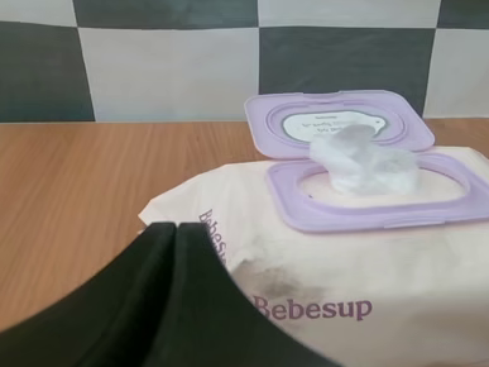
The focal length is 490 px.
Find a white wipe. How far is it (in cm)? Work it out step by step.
Location: (363, 165)
Endpoints: (314, 161), (416, 158)
Size in the image = sqrt((416 - 314)^2 + (161 - 158)^2) = 102 px
Real size ≈ 5.1 cm
Depth = focal length * real size / size in the image = 490 * 5.1 / 102 = 24.5 cm
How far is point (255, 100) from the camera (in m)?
0.317
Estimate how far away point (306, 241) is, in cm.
22.2
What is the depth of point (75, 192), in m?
0.352
